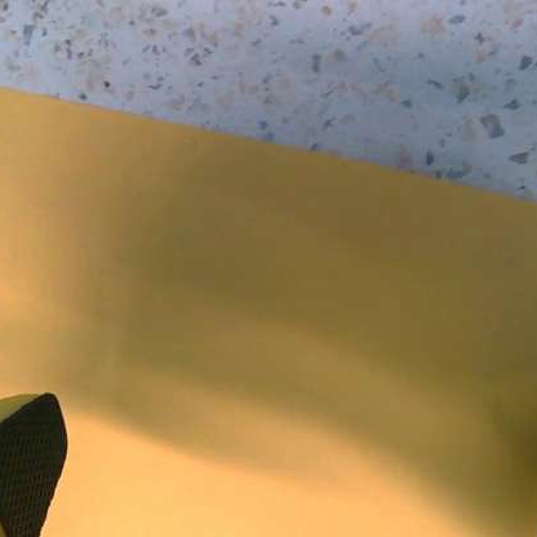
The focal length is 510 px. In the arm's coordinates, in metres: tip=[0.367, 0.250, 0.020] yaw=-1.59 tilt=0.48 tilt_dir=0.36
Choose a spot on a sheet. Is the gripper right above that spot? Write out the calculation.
Sheet: at (245, 331)
Spot straight below the gripper: (315, 400)
Gap right in the picture ≈ -0.014 m
Gap up in the picture ≈ 0.015 m
Picture right, in the arm's axes = (cos(yaw), sin(yaw)) = (cos(-1.59), sin(-1.59)) = (-0.019, -1.000)
Picture up, in the arm's axes = (-sin(yaw), cos(yaw)) = (1.000, -0.019)
Move = gap right × picture right + gap up × picture up = -0.014 × (-0.019, -1.000) + 0.015 × (1.000, -0.019) = (0.015, 0.014) m
Goal = tip + move = (0.367, 0.250) + (0.015, 0.014) = (0.382, 0.264) m
Length of the move = √(0.015² + 0.014²) = 0.021 m
Lined up (within 0.02 m)? 0.021 ≥ 0.02, so no
